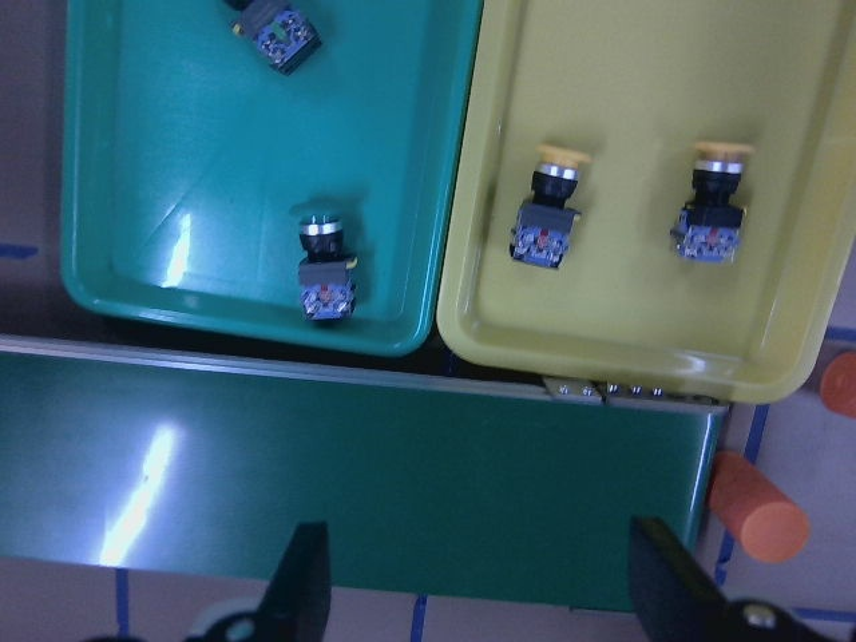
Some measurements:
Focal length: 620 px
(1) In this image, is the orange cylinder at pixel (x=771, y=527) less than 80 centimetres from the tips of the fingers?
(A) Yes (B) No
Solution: (A)
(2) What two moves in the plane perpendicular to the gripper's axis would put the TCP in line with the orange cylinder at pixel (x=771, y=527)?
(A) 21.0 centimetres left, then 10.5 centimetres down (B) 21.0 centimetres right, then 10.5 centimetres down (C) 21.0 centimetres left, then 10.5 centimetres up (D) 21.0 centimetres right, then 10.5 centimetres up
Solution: (B)
